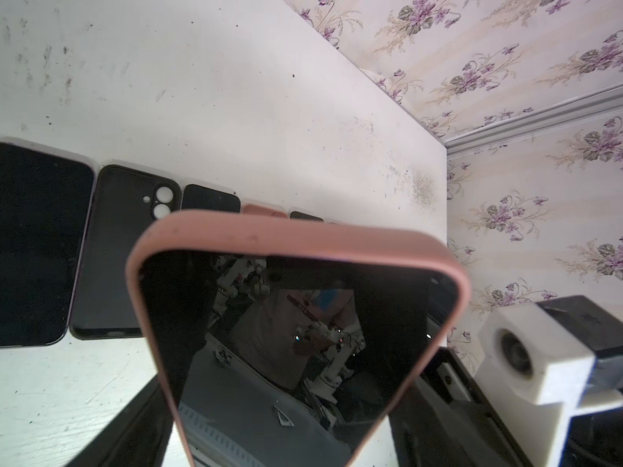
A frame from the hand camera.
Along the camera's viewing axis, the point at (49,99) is 8.1 inches out.
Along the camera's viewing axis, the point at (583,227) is 25.5 inches out.
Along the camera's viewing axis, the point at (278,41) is 15.3 inches out.
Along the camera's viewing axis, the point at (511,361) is 5.7 inches out.
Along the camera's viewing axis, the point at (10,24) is 7.5 inches out.
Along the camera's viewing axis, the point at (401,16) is 18.8 inches out.
